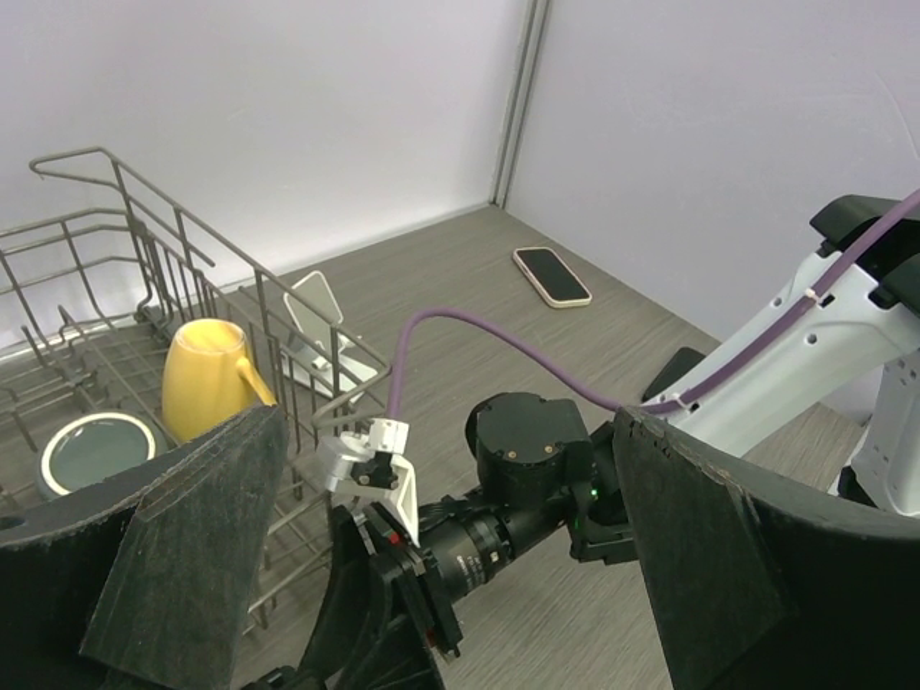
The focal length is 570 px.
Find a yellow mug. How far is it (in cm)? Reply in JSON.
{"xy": [212, 381], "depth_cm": 47.6}
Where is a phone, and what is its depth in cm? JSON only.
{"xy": [557, 283], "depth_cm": 88.7}
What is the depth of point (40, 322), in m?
0.63
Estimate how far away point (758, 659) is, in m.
0.08
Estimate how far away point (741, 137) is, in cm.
76.4
